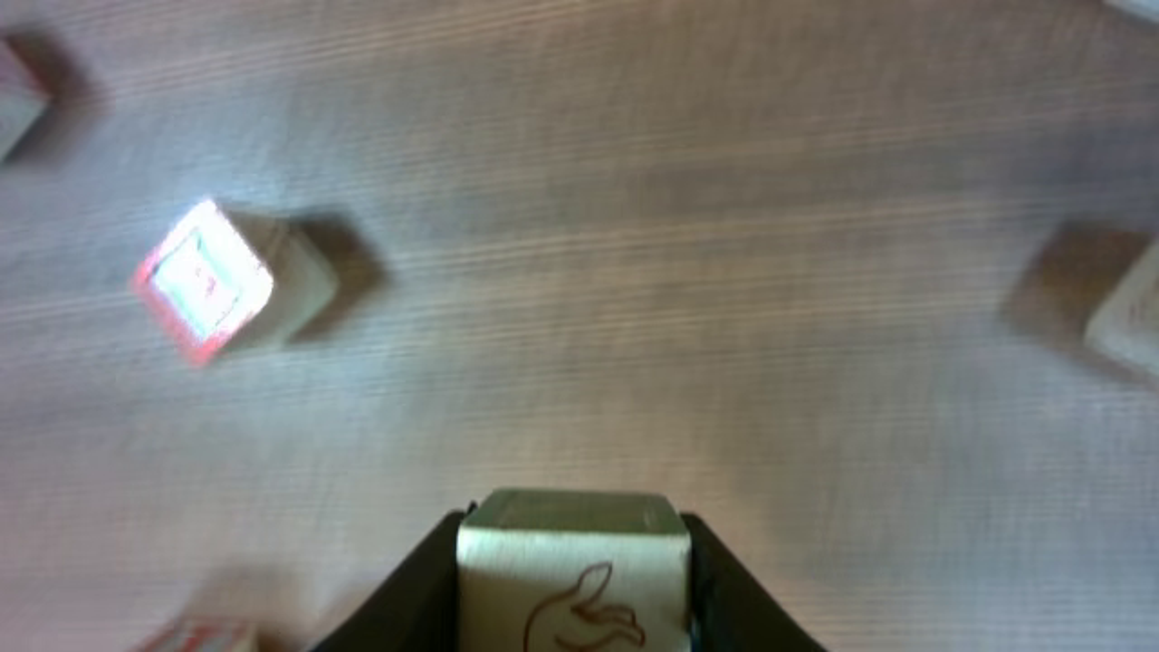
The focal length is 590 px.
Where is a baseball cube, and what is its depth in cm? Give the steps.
Position in the image: (573, 558)
Edges: (459, 570), (689, 570)
Size in pixels = 689 − 459 = 230 px
Actual size ≈ 2.9 cm
Depth = focal length × actual size / size in pixels = 590 × 2.9 / 230 = 7.4 cm
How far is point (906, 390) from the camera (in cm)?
15.3
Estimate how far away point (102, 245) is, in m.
0.182
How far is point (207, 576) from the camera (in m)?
0.186
